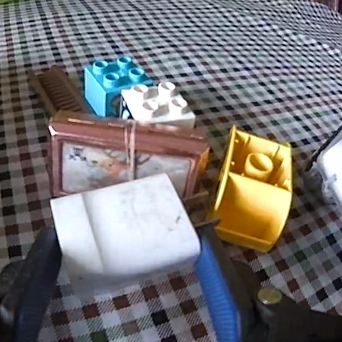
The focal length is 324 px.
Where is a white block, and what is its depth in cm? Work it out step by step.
Position in the image: (131, 224)
Edge pixels: (61, 249), (188, 218)
Apparent size = √((188 − 61)² + (249 − 218)²) = 131 px
True size ≈ 4.6 cm
Depth = focal length × true size / apparent size = 324 × 4.6 / 131 = 11.4 cm
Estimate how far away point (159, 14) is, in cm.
35.8
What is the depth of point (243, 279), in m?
0.084
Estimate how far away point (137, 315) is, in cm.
12.5
